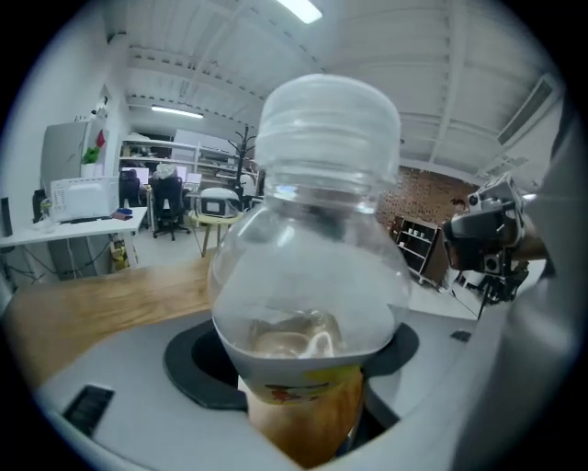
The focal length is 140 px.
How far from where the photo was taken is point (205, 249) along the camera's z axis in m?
1.18

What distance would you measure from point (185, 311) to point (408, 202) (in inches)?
181.11

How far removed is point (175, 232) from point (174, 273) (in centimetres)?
264.4

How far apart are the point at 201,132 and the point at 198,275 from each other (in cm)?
498.9

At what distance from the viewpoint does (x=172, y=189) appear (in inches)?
66.09

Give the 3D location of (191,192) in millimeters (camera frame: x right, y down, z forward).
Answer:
(-2098, -830, 2351)

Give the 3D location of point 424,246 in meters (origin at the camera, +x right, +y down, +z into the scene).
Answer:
(2.568, 0.261, 2.165)

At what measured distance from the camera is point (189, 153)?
308.3 centimetres

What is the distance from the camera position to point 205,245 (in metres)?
1.17

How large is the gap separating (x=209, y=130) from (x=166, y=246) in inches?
146.48

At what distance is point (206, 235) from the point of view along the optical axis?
45.77 inches

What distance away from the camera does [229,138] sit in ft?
12.39

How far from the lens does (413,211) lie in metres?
3.11

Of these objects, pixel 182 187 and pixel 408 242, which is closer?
pixel 182 187

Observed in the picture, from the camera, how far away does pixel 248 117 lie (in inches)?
117.98

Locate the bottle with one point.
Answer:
[312, 268]
